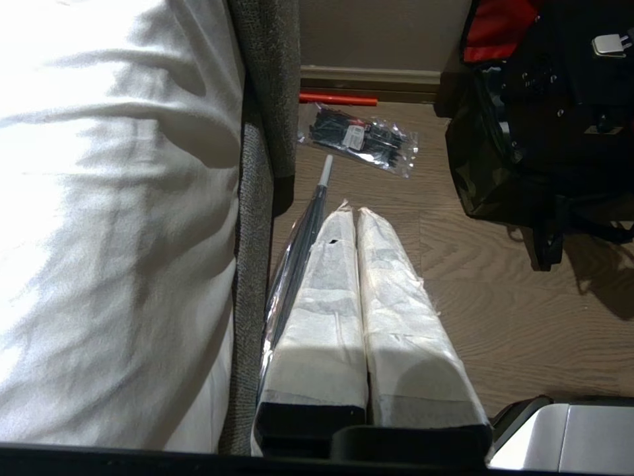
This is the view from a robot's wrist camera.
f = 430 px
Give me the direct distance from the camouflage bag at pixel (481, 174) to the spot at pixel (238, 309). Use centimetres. It's about 49.5 centimetres.
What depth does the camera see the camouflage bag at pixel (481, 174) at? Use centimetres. I'd estimate 71.9 centimetres.
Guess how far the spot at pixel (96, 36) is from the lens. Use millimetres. 214 millimetres, roughly.
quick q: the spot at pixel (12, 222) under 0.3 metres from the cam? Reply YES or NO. YES
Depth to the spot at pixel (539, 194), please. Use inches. I'd estimate 26.3 inches.
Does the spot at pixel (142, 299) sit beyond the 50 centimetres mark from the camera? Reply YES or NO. NO
